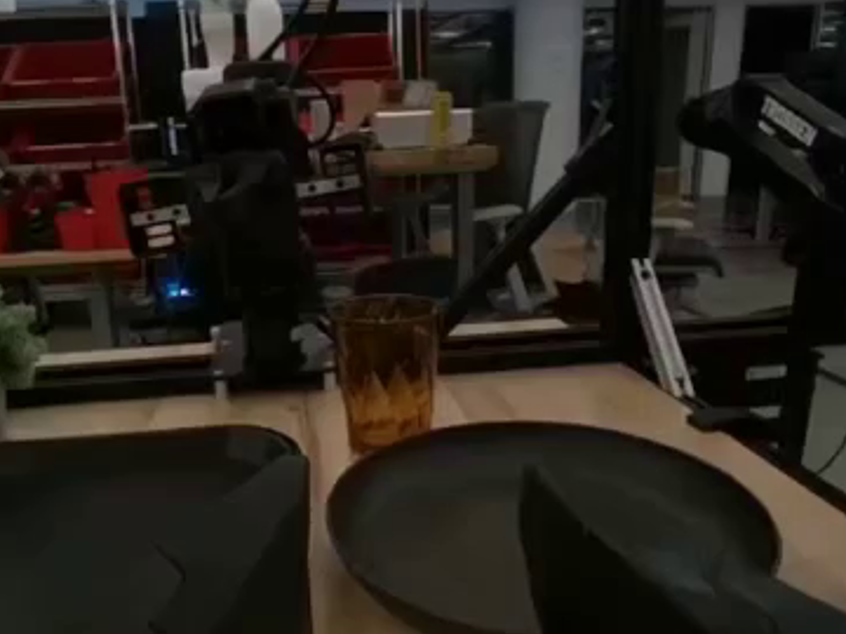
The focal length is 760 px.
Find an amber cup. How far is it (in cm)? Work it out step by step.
Pixel: (388, 322)
Edge pixels: (339, 374), (435, 374)
Apparent span = 435 - 339 = 96 px
Physical span ≈ 7.4 cm
Distance = focal length · physical span / apparent span = 760 · 7.4 / 96 = 58.6 cm
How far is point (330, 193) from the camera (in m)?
0.57
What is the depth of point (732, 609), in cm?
6.4
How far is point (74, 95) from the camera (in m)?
3.49
